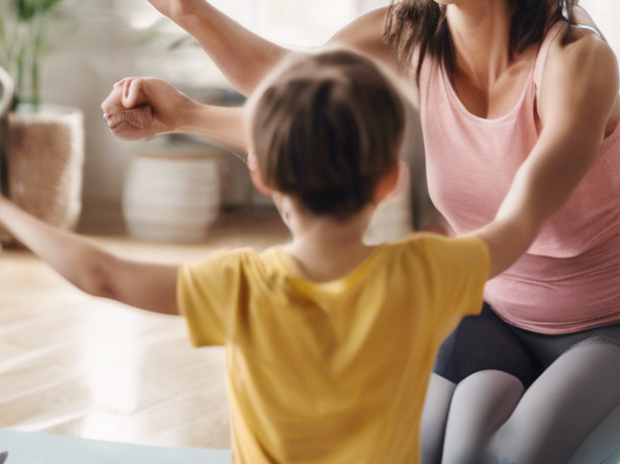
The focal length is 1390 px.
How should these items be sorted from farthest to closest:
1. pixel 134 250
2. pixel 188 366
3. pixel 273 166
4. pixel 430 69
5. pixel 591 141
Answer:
pixel 134 250
pixel 188 366
pixel 430 69
pixel 591 141
pixel 273 166

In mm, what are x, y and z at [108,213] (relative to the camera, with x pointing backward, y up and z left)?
(-5097, 66, 746)

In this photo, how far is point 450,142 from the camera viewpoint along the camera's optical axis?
6.19 ft

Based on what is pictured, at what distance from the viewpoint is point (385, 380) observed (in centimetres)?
120

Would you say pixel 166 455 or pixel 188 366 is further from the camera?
pixel 188 366

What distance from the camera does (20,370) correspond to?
8.86 feet

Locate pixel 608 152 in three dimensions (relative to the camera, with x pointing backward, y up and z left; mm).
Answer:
(-1910, 108, -396)

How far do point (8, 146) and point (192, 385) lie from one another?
6.40 ft

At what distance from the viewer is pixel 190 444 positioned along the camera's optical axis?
223cm

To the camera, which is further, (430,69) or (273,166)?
(430,69)

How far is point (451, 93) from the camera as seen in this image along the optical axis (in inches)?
74.0

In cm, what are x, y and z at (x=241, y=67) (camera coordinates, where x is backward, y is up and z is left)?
(-182, 22, 9)

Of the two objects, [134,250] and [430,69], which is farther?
[134,250]

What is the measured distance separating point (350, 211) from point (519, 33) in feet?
2.45

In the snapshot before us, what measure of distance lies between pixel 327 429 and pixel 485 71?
0.84 m

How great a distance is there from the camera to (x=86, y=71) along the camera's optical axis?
517 cm

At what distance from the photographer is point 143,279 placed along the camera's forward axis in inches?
46.8

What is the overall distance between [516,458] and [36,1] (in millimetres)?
3245

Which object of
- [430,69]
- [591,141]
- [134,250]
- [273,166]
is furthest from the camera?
[134,250]

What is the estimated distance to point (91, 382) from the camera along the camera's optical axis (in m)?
2.62

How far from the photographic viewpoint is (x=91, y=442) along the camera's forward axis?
2.19 metres

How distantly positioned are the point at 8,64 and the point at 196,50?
675 mm

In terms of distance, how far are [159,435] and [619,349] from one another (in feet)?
2.55
